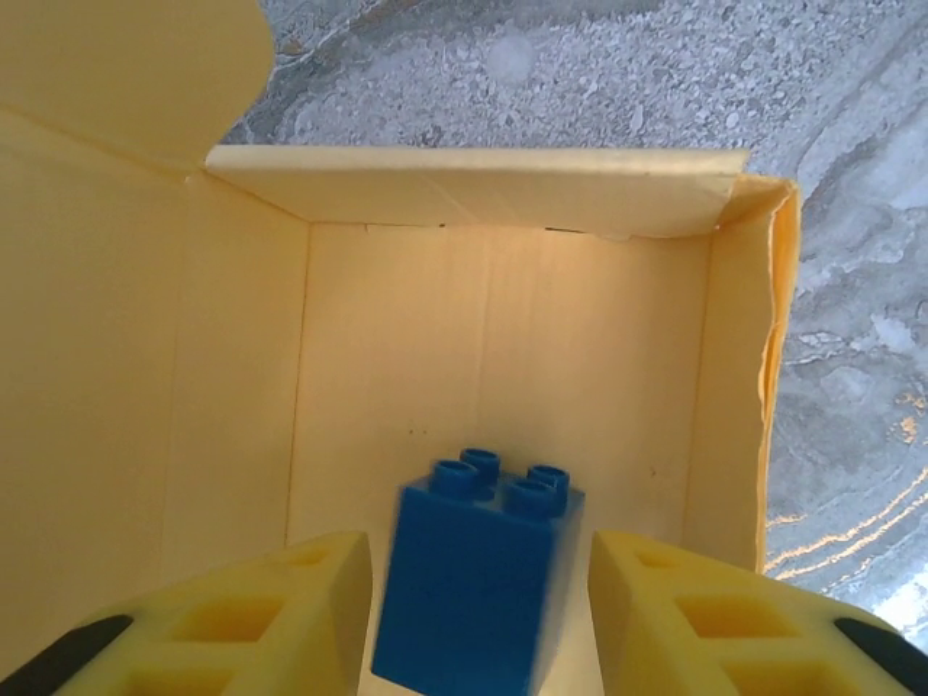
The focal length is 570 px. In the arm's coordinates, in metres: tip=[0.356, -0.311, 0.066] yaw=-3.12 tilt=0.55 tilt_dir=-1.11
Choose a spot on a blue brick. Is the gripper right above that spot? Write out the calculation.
Blue brick: at (471, 580)
Spot straight below the gripper: (493, 544)
Error right in the picture ≈ -0.004 m
Error up in the picture ≈ -0.007 m
Picture right, in the arm's axes = (cos(yaw), sin(yaw)) = (cos(-3.12), sin(-3.12)) = (-1.000, -0.022)
Picture up, in the arm's axes = (-sin(yaw), cos(yaw)) = (0.022, -1.000)
Move = error right × picture right + error up × picture up = -0.004 × (-1.000, -0.022) + (-0.007) × (0.022, -1.000) = (0.004, 0.007) m
Goal = tip + move = (0.356, -0.311) + (0.004, 0.007) = (0.360, -0.304) m
Distance to move = √(0.004² + 0.007²) = 0.008 m
Lined up (within 0.02 m)? 0.008 < 0.02, so yes
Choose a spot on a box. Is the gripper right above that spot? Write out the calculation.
Box: at (479, 348)
Spot straight below the gripper: (493, 544)
Error right in the picture ≈ -0.011 m
Error up in the picture ≈ 0.037 m
Picture right, in the arm's axes = (cos(yaw), sin(yaw)) = (cos(-3.12), sin(-3.12)) = (-1.000, -0.022)
Picture up, in the arm's axes = (-sin(yaw), cos(yaw)) = (0.022, -1.000)
Move = error right × picture right + error up × picture up = -0.011 × (-1.000, -0.022) + 0.037 × (0.022, -1.000) = (0.012, -0.037) m
Goal = tip + move = (0.356, -0.311) + (0.012, -0.037) = (0.368, -0.348) m
Distance to move = √(0.012² + (-0.037)²) = 0.039 m
Lined up (within 0.02 m)? 0.039 ≥ 0.02, so no
